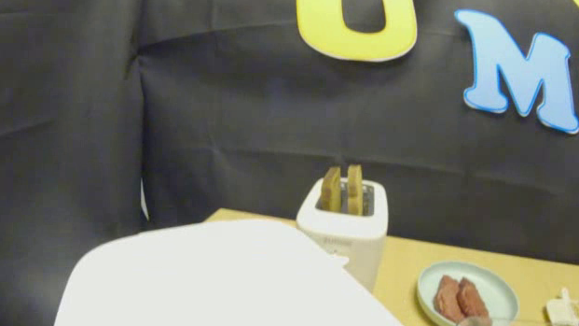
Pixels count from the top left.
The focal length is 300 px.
Does the surface at <115, 25> sit beyond the 20 inches mark from the camera?
Yes.
depth from camera for the surface at <93, 13>
I need it in inches.
26 inches.
For this image, determine the depth of the surface at <450, 156>. I need it in inches.
26 inches.
Range to the surface at <386, 37>? I need it in inches.
27 inches.
distance from the surface at <450, 156> to the surface at <386, 37>? I need it in inches.
14 inches.
Quick one: depth of the surface at <166, 101>? I need it in inches.
34 inches.
Estimate the camera's range to the surface at <364, 144>. I need it in inches.
29 inches.
If I'm looking through this camera, how far away is the surface at <449, 219>? I need it in inches.
27 inches.
